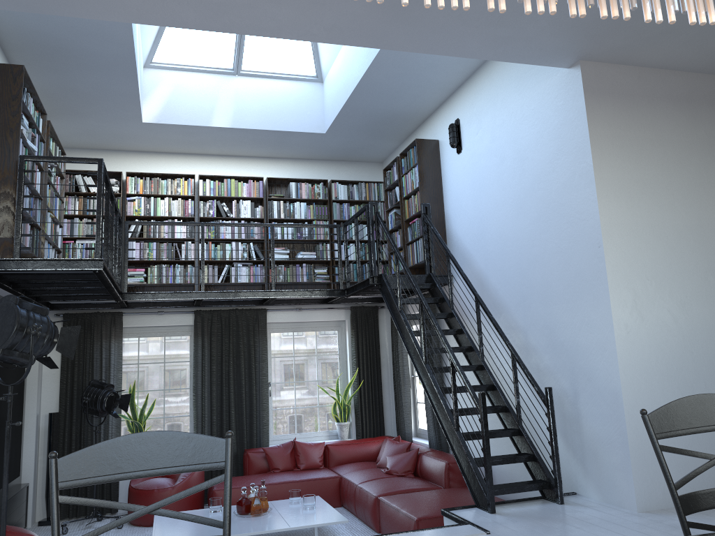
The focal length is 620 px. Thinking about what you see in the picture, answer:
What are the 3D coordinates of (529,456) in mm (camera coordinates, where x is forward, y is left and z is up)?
(4846, -1348, -1674)

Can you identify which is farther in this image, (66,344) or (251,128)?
(251,128)

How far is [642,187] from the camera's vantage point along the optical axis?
474 centimetres

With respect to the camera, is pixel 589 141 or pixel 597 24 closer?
pixel 597 24

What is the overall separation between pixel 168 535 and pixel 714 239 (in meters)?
5.11

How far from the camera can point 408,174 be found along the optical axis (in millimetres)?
7510

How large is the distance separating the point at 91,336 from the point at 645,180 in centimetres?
635

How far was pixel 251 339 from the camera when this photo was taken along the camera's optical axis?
26.5 ft

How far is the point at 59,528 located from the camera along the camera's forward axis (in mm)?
1342

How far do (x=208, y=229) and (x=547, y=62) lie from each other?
16.0 ft

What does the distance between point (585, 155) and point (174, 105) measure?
16.1ft

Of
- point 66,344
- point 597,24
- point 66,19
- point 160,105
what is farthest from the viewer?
point 160,105

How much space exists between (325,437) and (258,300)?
2069 millimetres

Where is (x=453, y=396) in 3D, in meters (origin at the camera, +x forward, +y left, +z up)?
(4.94, -0.77, -1.22)

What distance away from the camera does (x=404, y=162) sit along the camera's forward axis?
7660mm

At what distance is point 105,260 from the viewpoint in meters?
5.43

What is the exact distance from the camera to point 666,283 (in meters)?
4.62

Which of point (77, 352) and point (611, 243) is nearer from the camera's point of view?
point (611, 243)

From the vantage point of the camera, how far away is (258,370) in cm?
808

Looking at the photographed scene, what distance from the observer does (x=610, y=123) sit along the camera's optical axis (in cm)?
477

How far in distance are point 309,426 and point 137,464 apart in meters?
7.18

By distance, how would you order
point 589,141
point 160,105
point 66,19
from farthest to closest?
point 160,105 → point 66,19 → point 589,141

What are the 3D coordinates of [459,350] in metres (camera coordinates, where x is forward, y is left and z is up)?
(5.85, -0.97, -1.01)
